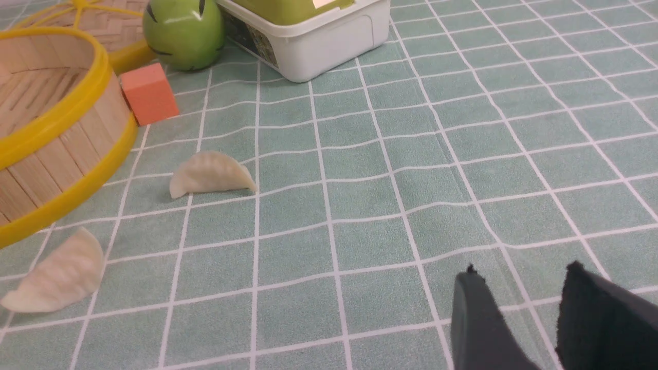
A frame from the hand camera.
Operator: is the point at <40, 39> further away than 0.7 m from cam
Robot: No
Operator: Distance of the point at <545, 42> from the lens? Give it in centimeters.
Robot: The point at <545, 42> sits about 44.1 cm away.
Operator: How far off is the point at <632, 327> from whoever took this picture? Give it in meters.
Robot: Somewhere near 0.085 m.
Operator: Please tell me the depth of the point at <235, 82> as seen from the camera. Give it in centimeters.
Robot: Close to 44.9 cm.
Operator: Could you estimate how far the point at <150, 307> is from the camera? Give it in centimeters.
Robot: Roughly 26.9 cm from the viewpoint.
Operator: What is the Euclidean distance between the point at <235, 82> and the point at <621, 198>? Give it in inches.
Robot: Approximately 13.2 in.
